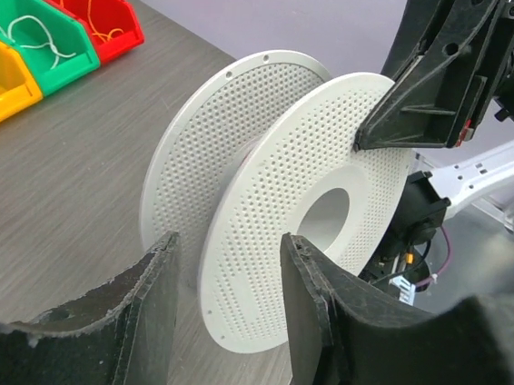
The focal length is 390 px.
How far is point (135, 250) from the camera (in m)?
0.504
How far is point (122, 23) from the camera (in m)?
0.717
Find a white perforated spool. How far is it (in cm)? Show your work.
Location: (304, 165)
Endpoints: (222, 346), (387, 78)
Apparent size = √((387 − 222)² + (346 − 78)²) = 315 px
Actual size ≈ 18.8 cm
Depth = focal length × actual size ÷ apparent size = 390 × 18.8 ÷ 315 = 23.3 cm
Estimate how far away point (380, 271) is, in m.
0.599
